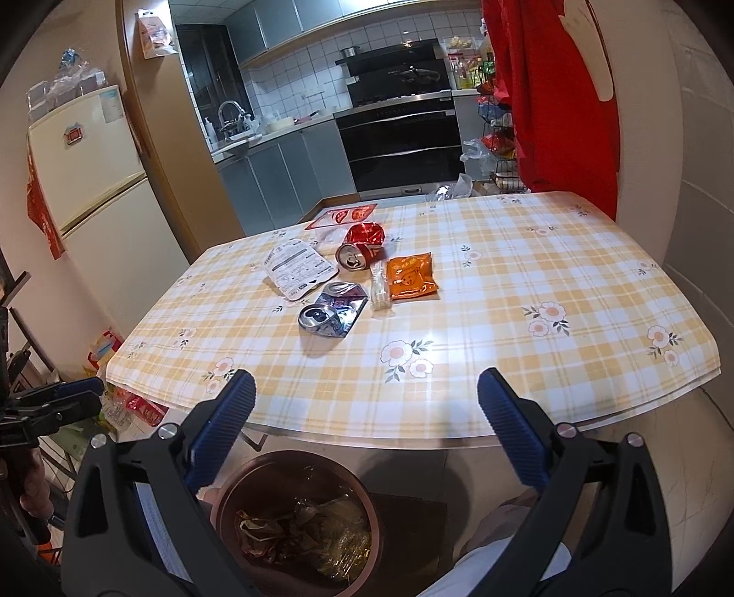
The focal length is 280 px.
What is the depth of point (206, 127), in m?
1.749
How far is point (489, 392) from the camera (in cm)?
10.1
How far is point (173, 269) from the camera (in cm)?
105.1
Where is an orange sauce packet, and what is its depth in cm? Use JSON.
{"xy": [408, 274], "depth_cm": 45.2}
